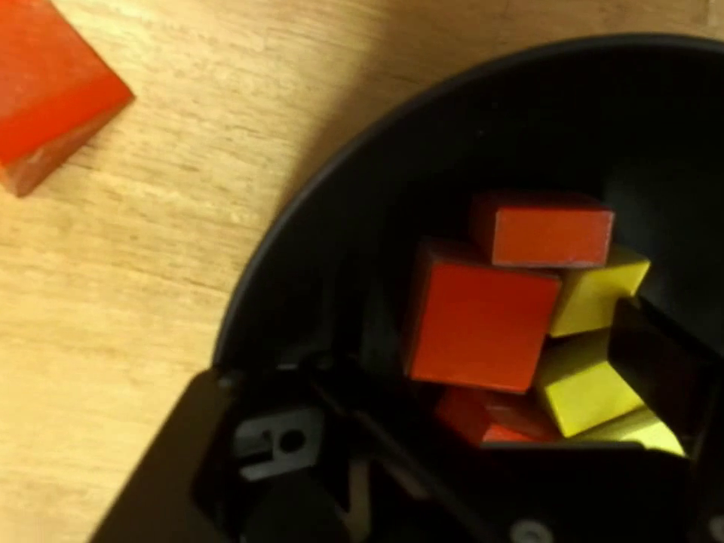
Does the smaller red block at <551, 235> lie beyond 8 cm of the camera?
yes
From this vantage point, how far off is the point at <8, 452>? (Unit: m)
The point at <8, 452> is at a depth of 0.192 m.
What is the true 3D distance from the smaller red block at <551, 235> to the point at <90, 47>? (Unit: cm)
The estimated distance from the point at <90, 47> to the smaller red block at <551, 235> is 13.2 cm.
